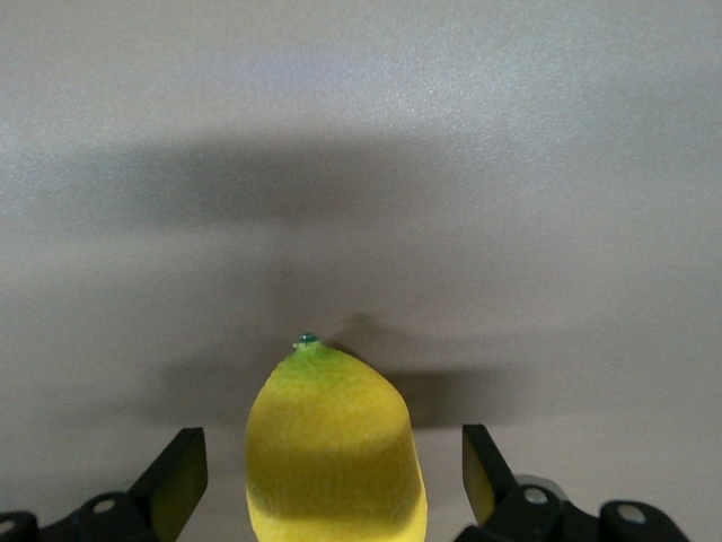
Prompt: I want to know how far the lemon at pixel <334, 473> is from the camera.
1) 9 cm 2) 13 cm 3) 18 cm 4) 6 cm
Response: 2)

